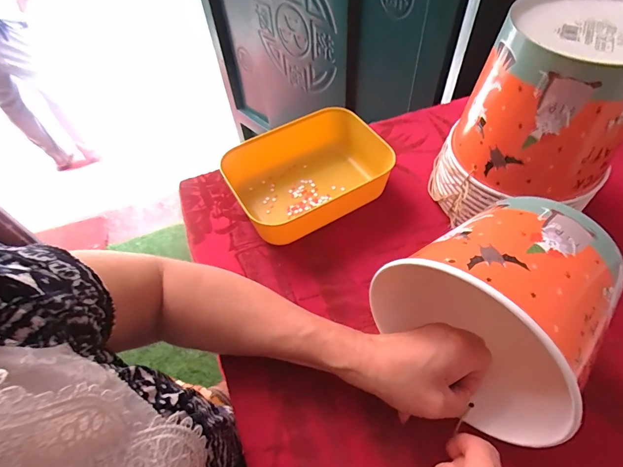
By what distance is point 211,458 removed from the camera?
26.2 cm

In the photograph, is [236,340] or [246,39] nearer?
[236,340]

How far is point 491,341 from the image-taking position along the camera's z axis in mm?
320

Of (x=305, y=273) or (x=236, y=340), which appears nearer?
(x=236, y=340)

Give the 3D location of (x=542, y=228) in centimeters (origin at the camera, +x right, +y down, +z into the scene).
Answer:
(17.0, -0.4, 26.2)

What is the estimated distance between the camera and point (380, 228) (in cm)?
44.6

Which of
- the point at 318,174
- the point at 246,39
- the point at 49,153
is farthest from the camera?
the point at 49,153

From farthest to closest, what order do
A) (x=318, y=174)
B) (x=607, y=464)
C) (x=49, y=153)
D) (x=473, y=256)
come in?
1. (x=49, y=153)
2. (x=318, y=174)
3. (x=607, y=464)
4. (x=473, y=256)

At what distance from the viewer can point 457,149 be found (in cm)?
40.3

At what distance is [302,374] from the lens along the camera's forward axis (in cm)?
33.4

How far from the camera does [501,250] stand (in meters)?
0.244

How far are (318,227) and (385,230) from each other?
0.084m

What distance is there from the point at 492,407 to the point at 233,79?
1160mm

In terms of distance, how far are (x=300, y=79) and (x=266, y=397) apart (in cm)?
80.1

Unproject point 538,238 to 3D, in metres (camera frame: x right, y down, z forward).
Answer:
(0.161, 0.004, 0.252)

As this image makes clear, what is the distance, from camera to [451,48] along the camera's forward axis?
56.0cm

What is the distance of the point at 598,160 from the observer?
0.324 meters

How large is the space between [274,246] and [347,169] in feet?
0.537

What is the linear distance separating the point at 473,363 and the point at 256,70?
1.072 m

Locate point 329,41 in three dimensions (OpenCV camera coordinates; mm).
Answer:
(38, -393, 750)

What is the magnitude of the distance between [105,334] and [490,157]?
37.3 centimetres

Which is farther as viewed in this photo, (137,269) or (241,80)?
(241,80)

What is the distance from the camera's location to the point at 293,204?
47.2 cm
